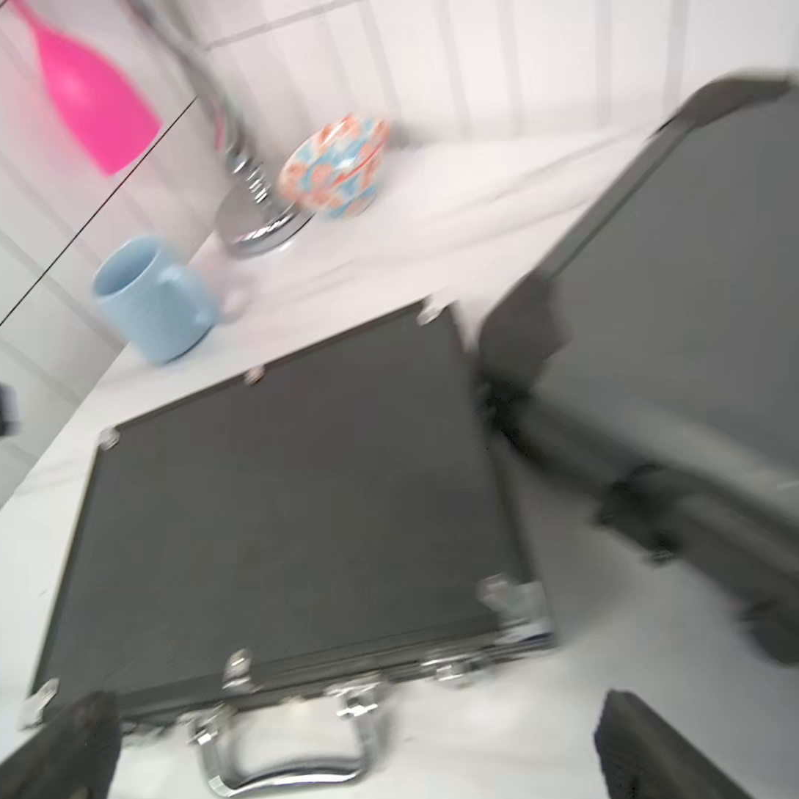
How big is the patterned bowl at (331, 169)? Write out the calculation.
Physical span ~ 11.1 cm
Edge pixels: (322, 212), (341, 119)
Apparent span = sqrt((341 - 322)**2 + (212 - 119)**2) = 95 px
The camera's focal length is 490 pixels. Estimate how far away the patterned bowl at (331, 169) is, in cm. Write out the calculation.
Depth = focal length * physical span / apparent span = 490 * 11.1 / 95 = 57.3 cm
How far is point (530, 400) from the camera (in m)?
0.236
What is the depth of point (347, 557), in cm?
25.4
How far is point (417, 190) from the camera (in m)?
0.537
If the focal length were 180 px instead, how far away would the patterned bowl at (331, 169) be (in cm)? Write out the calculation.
Depth = focal length * physical span / apparent span = 180 * 11.1 / 95 = 21.0 cm
